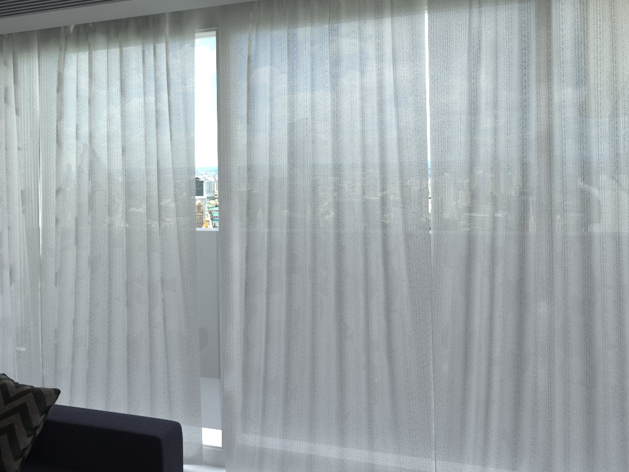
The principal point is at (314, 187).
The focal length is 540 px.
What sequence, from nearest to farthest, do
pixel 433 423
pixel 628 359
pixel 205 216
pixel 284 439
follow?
pixel 628 359, pixel 433 423, pixel 284 439, pixel 205 216

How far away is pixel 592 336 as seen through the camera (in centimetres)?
235

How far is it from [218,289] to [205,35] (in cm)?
147

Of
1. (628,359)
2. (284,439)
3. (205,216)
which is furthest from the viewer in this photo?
(205,216)

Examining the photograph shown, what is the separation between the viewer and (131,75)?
3168 millimetres

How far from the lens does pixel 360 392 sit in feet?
8.97

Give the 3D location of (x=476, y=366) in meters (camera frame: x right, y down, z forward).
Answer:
(0.77, 0.84, 2.56)

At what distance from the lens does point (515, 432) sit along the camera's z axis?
2455 millimetres

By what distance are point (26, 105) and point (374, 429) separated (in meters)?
2.84

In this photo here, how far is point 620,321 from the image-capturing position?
7.67 feet

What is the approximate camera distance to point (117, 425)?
248 centimetres

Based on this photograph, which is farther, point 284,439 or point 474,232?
point 284,439

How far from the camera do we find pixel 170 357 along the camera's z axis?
3.07 meters

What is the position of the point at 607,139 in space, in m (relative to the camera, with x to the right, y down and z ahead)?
(1.28, -0.21, 2.38)

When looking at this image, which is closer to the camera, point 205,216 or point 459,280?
point 459,280

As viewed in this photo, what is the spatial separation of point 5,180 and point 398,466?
2.90 meters

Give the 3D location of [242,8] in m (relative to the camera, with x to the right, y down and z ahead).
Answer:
(-0.38, -0.96, 2.91)

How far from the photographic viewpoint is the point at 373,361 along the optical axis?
2.68 m

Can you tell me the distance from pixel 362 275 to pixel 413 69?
3.40ft

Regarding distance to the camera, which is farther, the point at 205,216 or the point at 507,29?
the point at 205,216

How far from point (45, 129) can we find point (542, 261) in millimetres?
2932

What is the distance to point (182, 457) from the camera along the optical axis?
2.51 metres

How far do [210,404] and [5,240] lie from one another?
5.55 feet
